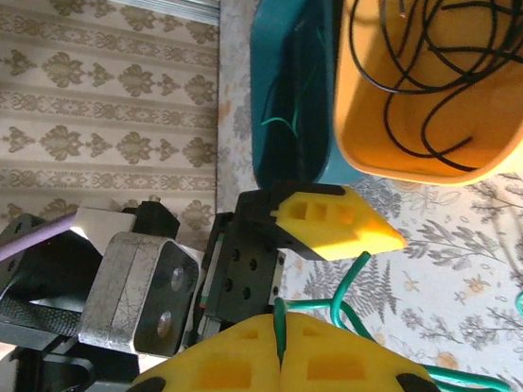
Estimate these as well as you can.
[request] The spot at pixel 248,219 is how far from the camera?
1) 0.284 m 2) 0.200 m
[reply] 2
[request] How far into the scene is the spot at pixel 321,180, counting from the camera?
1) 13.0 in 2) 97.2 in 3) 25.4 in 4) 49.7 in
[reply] 1
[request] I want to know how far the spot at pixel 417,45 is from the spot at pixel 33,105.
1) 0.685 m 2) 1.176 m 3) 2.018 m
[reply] 1
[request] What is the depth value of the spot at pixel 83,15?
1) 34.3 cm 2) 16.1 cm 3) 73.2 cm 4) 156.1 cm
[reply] 3
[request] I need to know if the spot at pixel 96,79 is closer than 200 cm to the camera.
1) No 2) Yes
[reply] 2
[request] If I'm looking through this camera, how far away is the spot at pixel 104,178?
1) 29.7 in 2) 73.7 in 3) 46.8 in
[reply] 1
